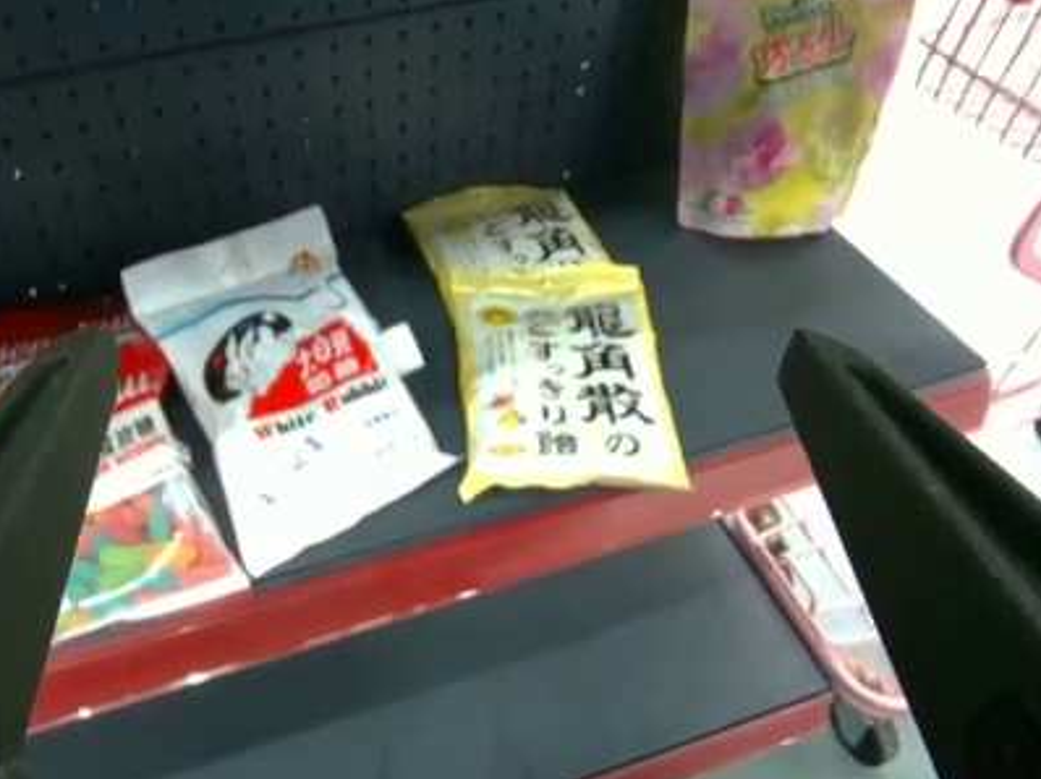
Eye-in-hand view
How wide is the flat snack packets at x=550, y=367, for grasping purposes?
A) 0.07 m
B) 0.42 m
C) 0.23 m
D) 0.12 m
Answer: D)
Please tell me the depth of the flat snack packets at x=550, y=367 as seen from the camera.
A) 0.32 m
B) 0.19 m
C) 0.55 m
D) 0.94 m
Answer: C)
